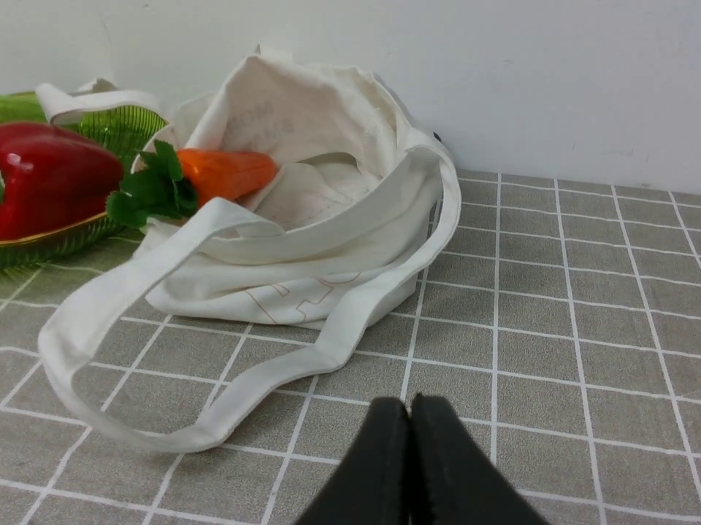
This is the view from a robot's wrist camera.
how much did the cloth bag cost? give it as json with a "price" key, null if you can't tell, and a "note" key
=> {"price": null, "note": "can't tell the price from a photo"}
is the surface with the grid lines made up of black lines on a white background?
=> no, white lines on grey
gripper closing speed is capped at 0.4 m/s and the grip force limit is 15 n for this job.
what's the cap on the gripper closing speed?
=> 0.4 m/s
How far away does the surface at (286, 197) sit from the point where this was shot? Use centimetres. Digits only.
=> 49.6
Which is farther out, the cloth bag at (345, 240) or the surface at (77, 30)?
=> surface at (77, 30)
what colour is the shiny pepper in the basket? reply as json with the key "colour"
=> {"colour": "red"}
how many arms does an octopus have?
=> eight
